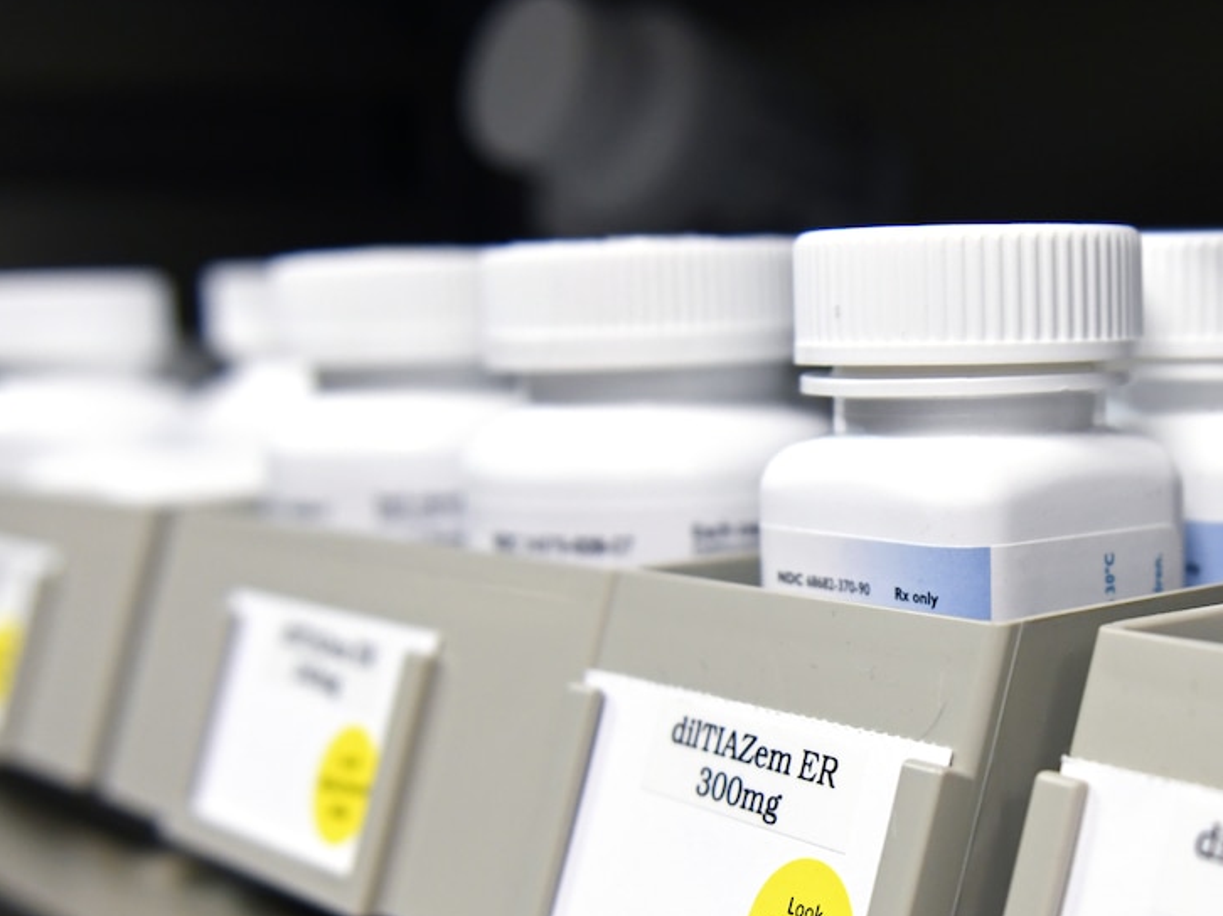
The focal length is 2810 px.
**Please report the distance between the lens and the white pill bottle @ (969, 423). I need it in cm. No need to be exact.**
32cm

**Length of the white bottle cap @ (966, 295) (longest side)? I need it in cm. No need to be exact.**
4cm

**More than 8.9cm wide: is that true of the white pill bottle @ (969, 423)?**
No

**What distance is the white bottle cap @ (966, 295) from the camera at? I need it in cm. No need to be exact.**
32cm

